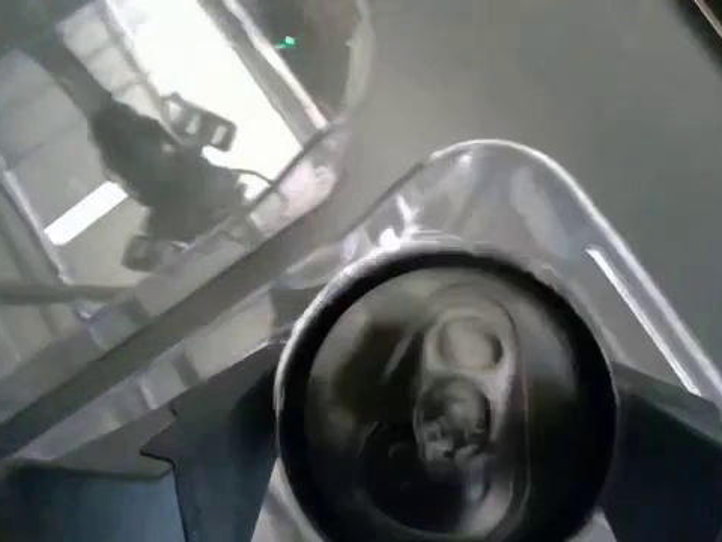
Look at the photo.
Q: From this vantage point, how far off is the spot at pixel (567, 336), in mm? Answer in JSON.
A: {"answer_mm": 84}
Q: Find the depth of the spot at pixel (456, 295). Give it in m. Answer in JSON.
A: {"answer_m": 0.084}
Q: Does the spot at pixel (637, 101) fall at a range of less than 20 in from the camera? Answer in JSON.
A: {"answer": true}
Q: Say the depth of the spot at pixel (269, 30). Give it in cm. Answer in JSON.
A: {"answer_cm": 25.7}
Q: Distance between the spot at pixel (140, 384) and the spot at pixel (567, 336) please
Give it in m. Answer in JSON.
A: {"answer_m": 0.216}
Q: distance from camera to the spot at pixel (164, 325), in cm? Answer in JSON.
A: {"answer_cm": 24.2}
